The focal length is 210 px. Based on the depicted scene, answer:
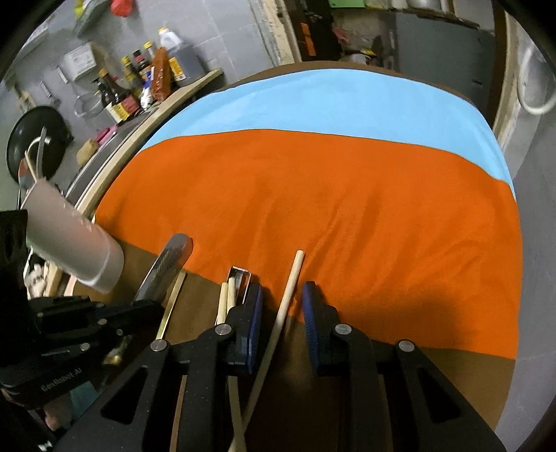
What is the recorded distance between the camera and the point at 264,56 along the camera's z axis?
0.48 m

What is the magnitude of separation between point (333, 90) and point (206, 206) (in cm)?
19.5

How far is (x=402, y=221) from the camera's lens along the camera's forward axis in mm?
119

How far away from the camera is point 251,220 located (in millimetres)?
148

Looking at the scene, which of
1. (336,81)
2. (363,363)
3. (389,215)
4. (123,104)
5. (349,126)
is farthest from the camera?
(123,104)

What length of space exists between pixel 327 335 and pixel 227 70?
77.2cm

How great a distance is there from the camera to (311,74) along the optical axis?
234 mm

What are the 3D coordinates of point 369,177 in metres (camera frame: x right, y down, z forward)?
(0.064, -0.041, 0.140)

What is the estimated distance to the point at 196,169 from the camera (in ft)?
0.65

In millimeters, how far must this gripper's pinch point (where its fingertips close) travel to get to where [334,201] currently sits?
69

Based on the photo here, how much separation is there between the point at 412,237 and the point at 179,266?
155mm

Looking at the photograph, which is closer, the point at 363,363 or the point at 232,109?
the point at 363,363

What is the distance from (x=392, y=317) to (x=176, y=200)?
0.647ft

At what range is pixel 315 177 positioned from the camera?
0.15 m

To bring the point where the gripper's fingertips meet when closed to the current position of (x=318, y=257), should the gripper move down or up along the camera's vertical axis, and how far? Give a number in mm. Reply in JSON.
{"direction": "up", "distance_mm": 23}

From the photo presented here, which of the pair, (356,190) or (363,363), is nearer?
(363,363)

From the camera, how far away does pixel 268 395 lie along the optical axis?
91 millimetres

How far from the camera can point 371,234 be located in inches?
4.78

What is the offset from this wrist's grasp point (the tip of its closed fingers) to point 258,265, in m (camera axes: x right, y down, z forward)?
(-0.014, -0.017, 0.002)

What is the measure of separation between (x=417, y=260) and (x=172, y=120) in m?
0.41

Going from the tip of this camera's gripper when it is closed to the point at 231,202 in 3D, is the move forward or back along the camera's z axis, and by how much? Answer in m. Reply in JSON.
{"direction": "forward", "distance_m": 0.033}

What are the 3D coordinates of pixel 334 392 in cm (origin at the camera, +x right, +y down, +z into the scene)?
(2.8, 8.0, 8.4)

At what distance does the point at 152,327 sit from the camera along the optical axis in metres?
0.13

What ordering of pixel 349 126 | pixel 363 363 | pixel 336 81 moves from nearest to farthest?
pixel 363 363 < pixel 349 126 < pixel 336 81

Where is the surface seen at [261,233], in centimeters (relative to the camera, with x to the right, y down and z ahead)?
(-1.2, 0.0, 14.1)

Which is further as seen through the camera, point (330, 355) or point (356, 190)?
point (356, 190)

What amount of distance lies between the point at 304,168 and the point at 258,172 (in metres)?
0.04
